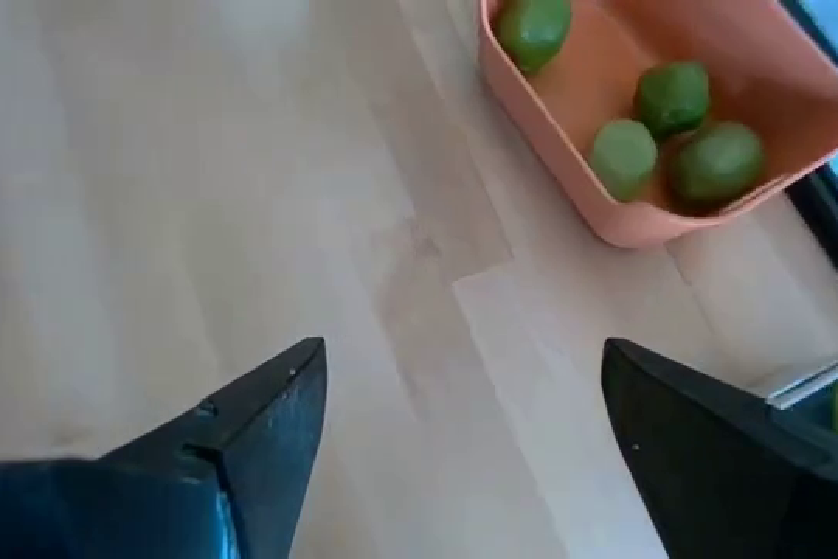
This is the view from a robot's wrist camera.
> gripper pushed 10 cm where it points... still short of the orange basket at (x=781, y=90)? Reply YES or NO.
YES
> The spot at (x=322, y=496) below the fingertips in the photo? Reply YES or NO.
YES
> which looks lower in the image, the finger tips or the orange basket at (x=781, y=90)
the finger tips
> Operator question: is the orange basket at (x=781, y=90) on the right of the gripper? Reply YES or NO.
YES
